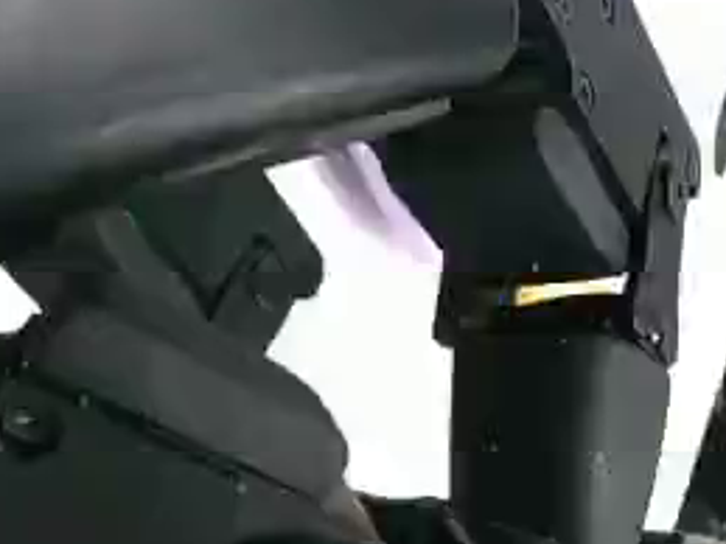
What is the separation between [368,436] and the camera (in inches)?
13.69

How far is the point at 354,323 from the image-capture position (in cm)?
33.0

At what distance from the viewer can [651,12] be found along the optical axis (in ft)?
1.698

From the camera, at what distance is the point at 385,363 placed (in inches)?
13.72

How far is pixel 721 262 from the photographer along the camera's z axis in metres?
0.732

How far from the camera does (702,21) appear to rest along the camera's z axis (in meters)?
0.598

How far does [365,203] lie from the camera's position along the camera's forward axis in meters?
0.325
